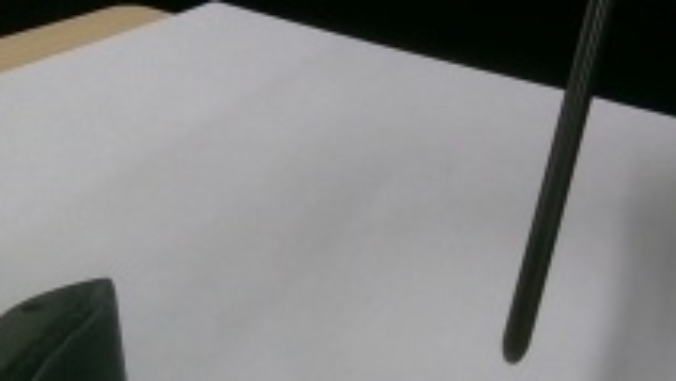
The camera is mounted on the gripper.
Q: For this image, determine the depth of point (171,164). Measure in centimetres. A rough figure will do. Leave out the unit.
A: 38
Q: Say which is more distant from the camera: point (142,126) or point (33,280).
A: point (142,126)
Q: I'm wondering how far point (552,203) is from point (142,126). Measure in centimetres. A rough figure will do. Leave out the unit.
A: 32
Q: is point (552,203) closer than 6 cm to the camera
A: no
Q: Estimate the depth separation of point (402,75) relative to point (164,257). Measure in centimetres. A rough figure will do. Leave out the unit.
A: 22
